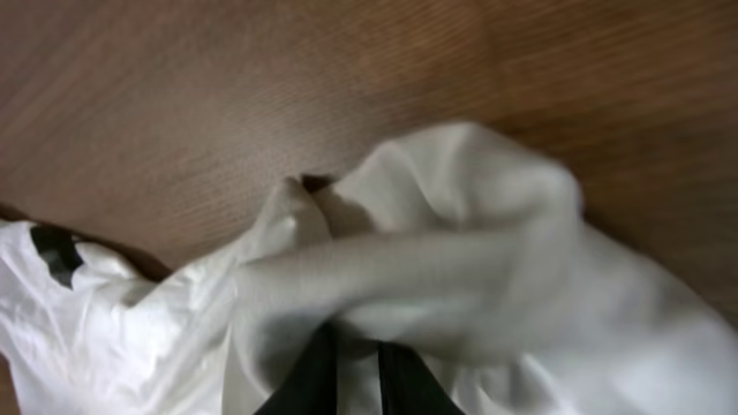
Query: the depth at point x=482, y=191? A rough figure will do. Tell me briefly.
Result: The z-distance from the camera to point x=482, y=191 is 11 centimeters.
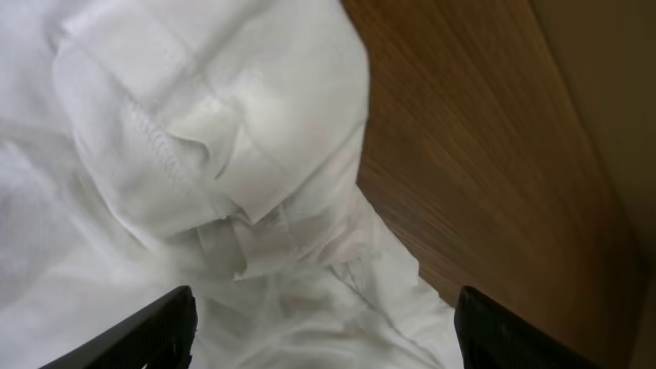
Query: the depth at point x=138, y=300? A rough figure will do. Tell me briefly.
Result: The z-distance from the camera to point x=138, y=300 is 13 centimeters.
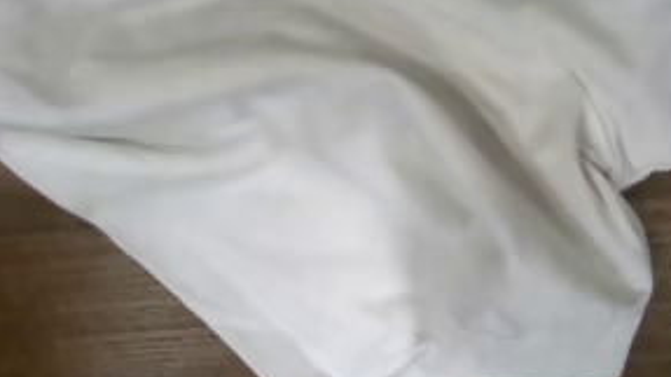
Query: the depth at point x=298, y=211? A rough figure will do. Tell me briefly.
Result: The z-distance from the camera to point x=298, y=211 is 21 centimeters.
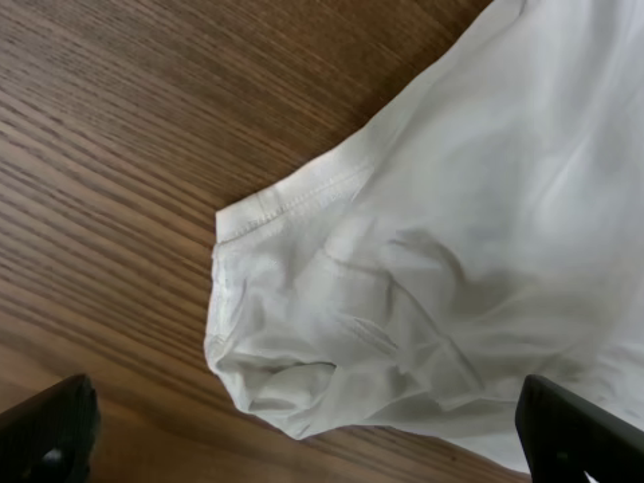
Query: the depth at point x=213, y=82? A rough figure will do. Tell me briefly.
Result: The z-distance from the camera to point x=213, y=82 is 15 centimeters.
